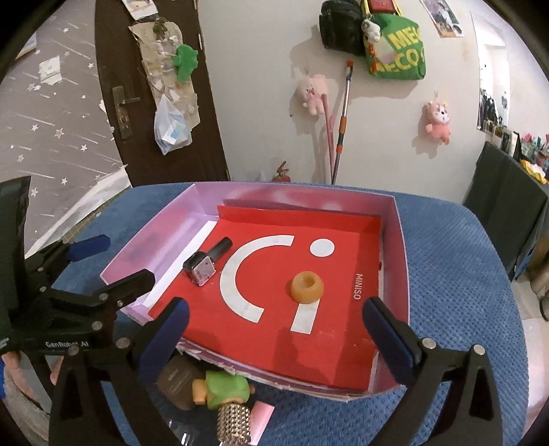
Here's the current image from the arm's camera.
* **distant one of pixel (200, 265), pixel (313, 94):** pixel (313, 94)
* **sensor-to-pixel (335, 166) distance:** 110.8 centimeters
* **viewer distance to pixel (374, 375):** 14.3 centimeters
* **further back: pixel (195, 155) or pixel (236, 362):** pixel (195, 155)
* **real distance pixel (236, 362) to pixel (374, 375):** 12.9 centimeters
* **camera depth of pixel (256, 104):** 115.5 centimeters
